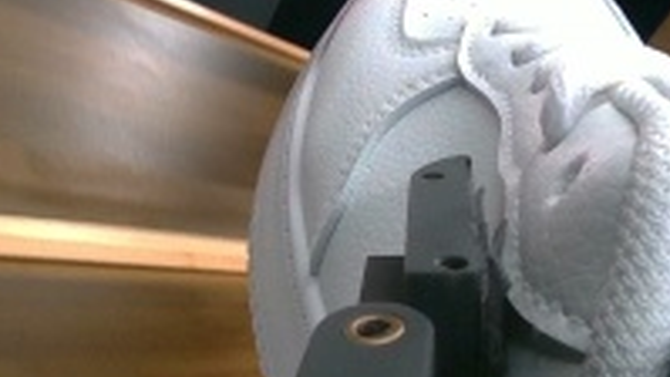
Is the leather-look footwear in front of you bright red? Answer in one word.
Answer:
White
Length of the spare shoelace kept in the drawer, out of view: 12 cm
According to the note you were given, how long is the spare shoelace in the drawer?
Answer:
The spare shoelace is 12 cm long.
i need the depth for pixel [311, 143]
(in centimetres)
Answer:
Close to 16.9 centimetres.
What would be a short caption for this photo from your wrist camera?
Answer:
Gripper reaching a white shoe
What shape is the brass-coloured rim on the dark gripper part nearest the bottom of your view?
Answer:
The brass-coloured rim is a round ring.
